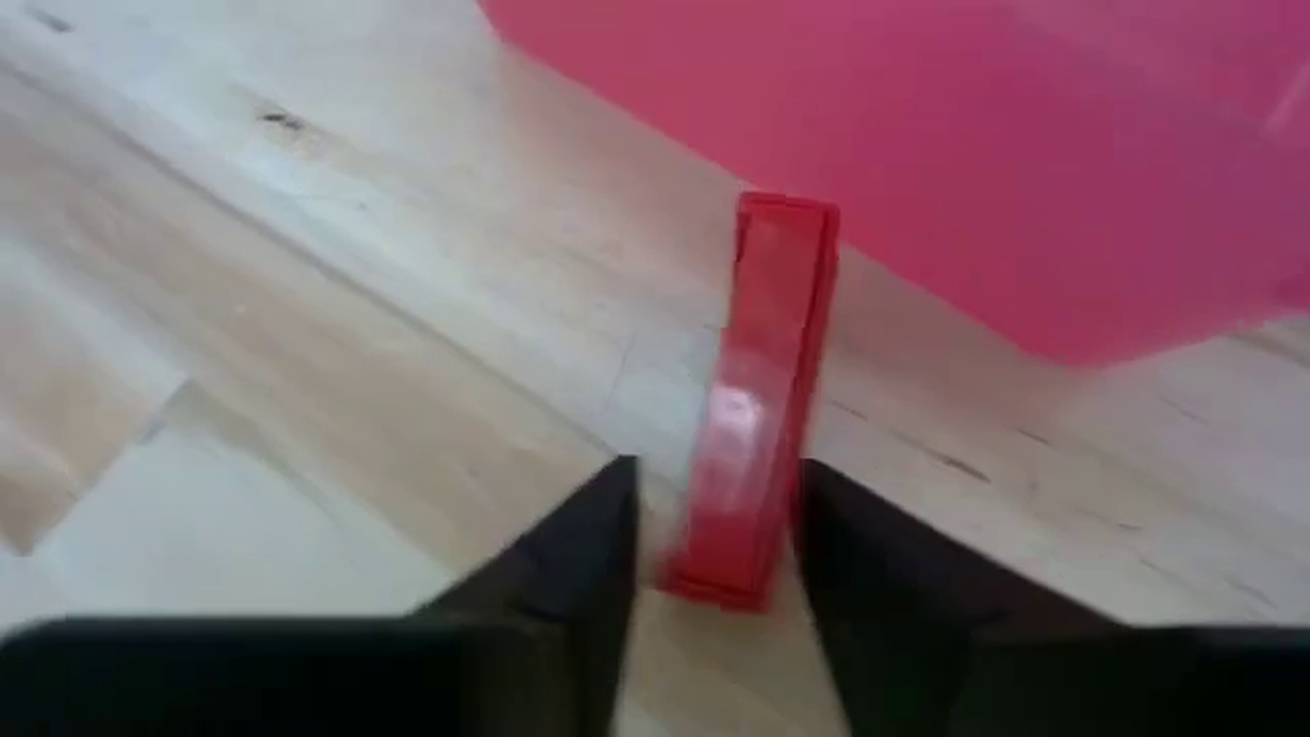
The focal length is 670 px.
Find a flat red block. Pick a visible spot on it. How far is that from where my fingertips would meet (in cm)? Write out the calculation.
Where the fingertips would meet: at (719, 485), depth ≈ 10.9 cm
Flat red block: at (762, 389), depth ≈ 9.8 cm
Ahead = object depth - fingertip depth = 9.8 - 10.9 = -1.1 cm
Right of the fingertips ≈ 0.5 cm
Down from the fingertips ≈ -1.6 cm
Straight-line distance = √(ahead² + right² + down²) = √((-1.1)² + 0.5² + (-1.6)²) = 2.0 cm
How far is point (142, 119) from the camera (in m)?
0.16
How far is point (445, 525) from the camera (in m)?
0.12
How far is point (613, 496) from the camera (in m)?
0.09
